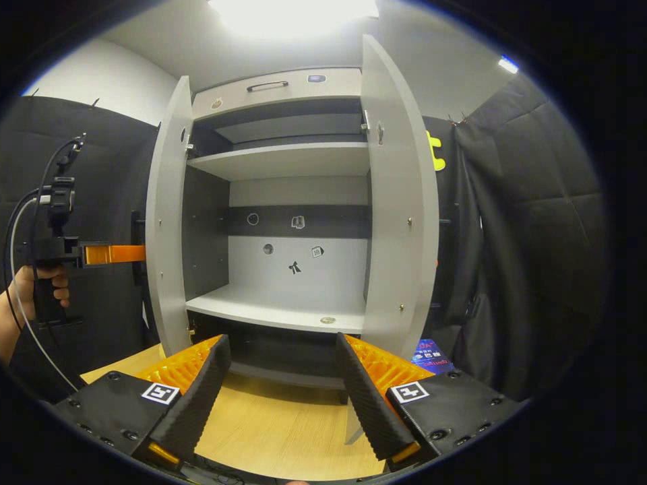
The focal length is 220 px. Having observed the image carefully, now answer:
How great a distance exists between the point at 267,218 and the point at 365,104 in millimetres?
562

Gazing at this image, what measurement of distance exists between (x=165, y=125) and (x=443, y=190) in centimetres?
113.6

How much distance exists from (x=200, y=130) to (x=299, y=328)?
2.325ft

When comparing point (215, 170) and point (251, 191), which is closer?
point (215, 170)

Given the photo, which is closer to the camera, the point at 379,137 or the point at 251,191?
the point at 379,137

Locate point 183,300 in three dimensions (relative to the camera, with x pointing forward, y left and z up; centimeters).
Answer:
(48.0, 37.2, -17.9)

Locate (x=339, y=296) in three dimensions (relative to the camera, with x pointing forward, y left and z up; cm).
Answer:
(72.4, -5.9, -20.9)

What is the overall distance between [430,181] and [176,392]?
0.229 metres

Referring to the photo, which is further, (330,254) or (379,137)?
(330,254)

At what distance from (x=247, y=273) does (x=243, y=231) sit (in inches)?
7.36

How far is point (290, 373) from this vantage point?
1.650 feet

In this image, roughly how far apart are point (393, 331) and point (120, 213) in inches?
55.02

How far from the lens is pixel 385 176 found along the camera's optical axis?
31.1cm

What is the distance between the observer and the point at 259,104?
433 mm

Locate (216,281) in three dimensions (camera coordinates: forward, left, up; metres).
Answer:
(0.694, 0.376, -0.161)

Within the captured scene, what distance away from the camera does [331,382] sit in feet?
1.554

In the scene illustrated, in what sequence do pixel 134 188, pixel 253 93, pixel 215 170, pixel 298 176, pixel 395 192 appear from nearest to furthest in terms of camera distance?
pixel 395 192 → pixel 253 93 → pixel 215 170 → pixel 298 176 → pixel 134 188

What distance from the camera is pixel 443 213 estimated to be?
0.952m

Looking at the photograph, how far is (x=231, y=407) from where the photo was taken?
403 millimetres

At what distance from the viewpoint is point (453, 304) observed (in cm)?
91.0

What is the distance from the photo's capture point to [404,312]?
201mm

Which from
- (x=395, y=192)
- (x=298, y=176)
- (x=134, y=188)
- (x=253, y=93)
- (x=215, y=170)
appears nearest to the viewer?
(x=395, y=192)

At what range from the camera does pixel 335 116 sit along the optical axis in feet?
1.755
